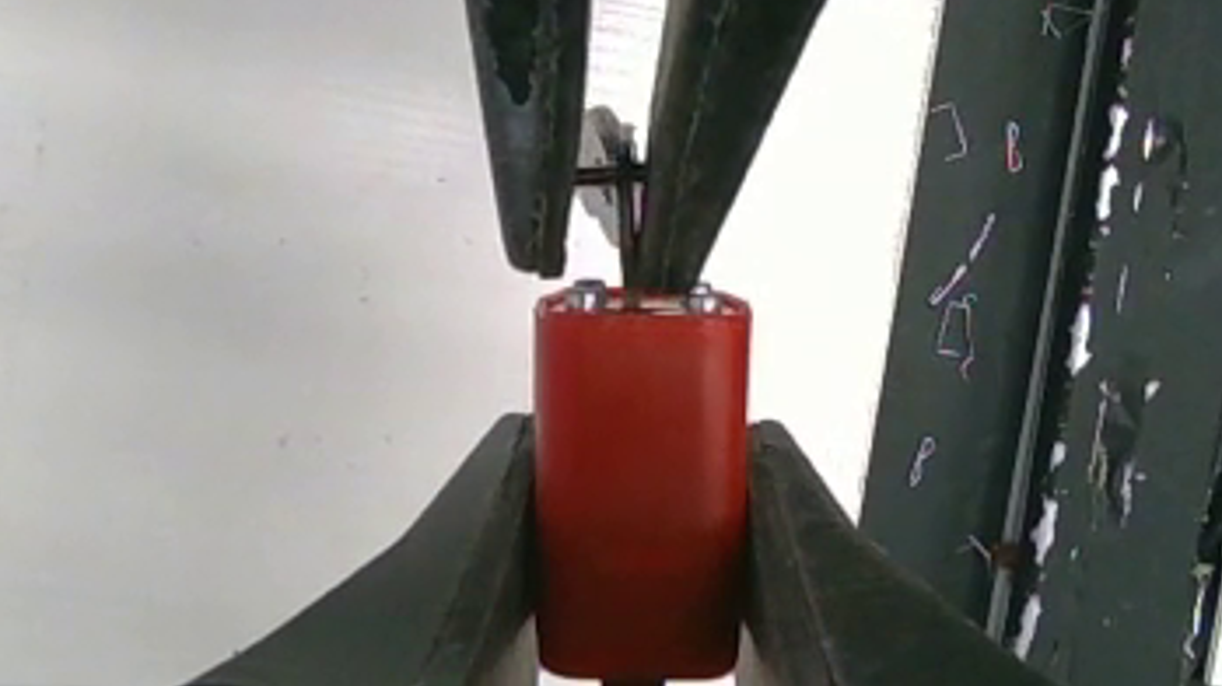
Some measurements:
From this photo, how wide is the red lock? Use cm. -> about 1.7 centimetres
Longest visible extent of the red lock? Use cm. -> about 3.1 centimetres
